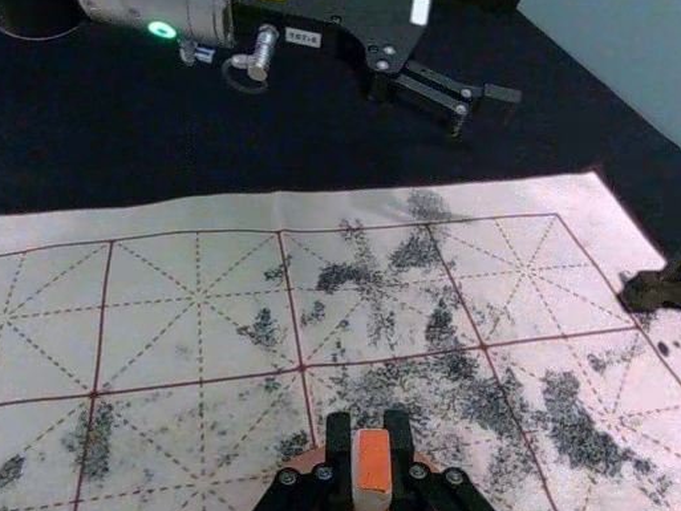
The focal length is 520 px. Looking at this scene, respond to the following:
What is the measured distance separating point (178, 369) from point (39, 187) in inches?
6.79

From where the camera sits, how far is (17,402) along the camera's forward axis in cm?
23.6

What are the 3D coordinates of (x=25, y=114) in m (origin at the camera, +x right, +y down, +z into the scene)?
(-0.236, -0.106, 0.390)

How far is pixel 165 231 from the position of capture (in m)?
0.318

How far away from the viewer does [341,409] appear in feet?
0.814

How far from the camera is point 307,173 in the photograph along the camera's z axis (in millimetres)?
373

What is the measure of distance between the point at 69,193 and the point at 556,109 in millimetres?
407

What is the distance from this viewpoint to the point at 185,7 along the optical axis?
254 millimetres

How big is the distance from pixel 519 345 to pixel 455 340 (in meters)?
0.035

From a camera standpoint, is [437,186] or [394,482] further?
[437,186]

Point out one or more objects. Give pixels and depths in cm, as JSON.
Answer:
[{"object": "block", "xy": [372, 455], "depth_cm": 14.6}]

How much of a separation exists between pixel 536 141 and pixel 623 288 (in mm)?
167

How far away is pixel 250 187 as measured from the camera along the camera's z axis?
35.6 cm

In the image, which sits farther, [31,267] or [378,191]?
[378,191]

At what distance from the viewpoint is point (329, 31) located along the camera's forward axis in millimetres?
254

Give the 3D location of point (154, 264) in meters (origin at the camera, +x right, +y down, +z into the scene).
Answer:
(-0.107, 0.005, 0.300)

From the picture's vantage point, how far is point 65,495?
0.690 ft

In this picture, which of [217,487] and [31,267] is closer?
[217,487]
